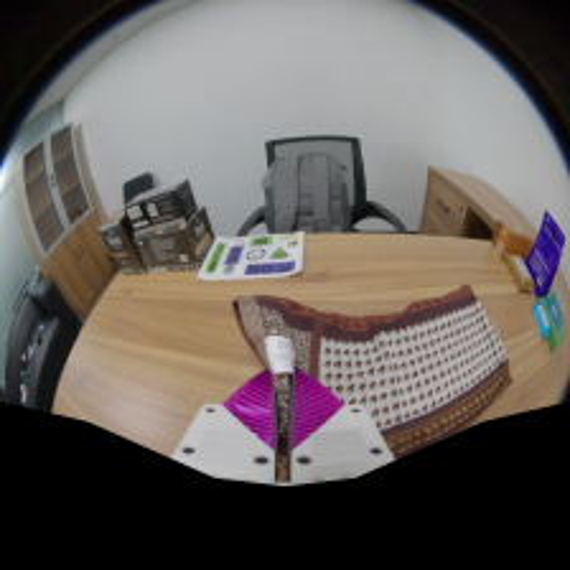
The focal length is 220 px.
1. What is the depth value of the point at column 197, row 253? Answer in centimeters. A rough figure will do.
around 40 cm
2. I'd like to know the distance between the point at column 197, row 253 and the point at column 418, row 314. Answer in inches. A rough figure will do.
around 15 in
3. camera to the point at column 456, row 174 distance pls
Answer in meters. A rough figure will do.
around 0.82 m
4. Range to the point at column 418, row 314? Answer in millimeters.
around 258 mm
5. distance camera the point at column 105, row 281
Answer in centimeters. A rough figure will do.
around 167 cm
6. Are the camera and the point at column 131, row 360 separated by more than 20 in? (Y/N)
N
